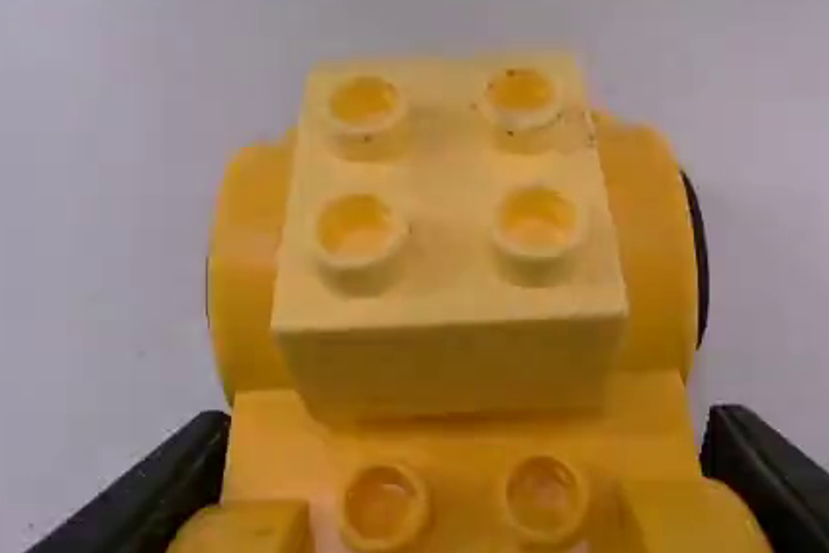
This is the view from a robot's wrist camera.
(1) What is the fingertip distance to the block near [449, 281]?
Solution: about 36 millimetres
